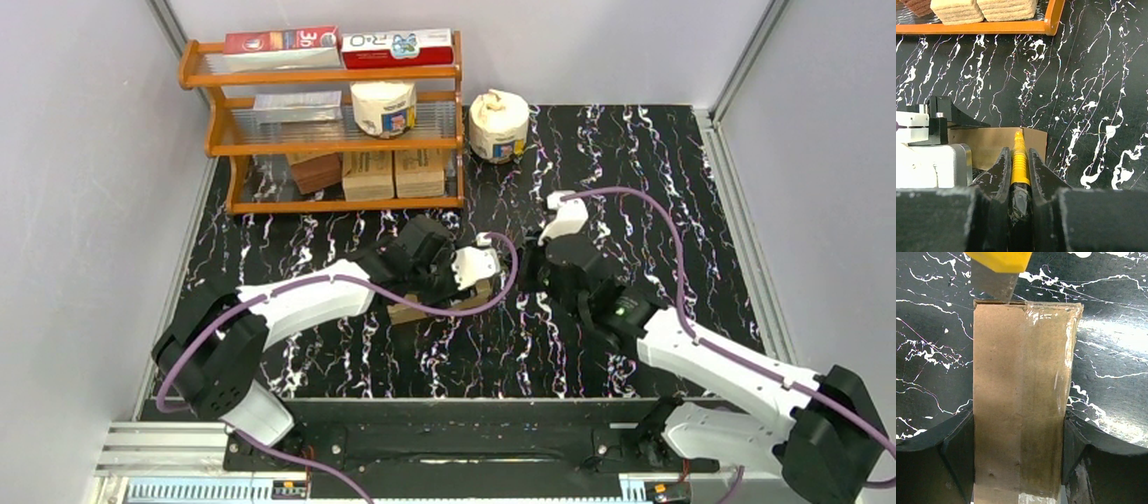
the surface at (1093, 263) depth from viewpoint = 17.3 cm.
the surface at (1097, 459) depth from viewpoint = 6.7 cm.
the express box at (1019, 399) depth from viewpoint = 10.8 cm.
the surface at (956, 464) depth from viewpoint = 8.7 cm.
